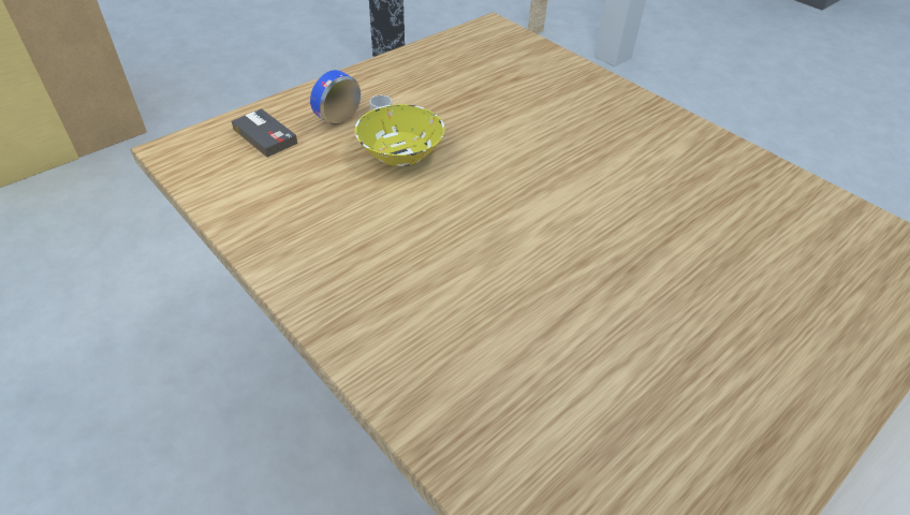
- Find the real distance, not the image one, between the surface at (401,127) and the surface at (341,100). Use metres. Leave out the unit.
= 0.107
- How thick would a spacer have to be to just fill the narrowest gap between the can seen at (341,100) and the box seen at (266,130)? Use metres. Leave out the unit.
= 0.052
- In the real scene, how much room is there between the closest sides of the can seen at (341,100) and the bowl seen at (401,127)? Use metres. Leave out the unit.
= 0.051
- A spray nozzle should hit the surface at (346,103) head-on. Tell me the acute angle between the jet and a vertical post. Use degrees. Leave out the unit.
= 90
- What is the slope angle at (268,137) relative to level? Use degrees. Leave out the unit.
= 0
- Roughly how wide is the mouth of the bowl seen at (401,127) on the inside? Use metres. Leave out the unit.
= 0.135
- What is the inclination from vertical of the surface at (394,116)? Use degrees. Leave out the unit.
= 33
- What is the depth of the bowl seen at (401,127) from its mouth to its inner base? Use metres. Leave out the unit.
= 0.036
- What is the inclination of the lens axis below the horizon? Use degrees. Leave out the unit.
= 46
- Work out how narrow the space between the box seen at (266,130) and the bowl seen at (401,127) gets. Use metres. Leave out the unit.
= 0.101
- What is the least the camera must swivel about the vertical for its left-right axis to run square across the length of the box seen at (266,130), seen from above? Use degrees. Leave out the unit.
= 46
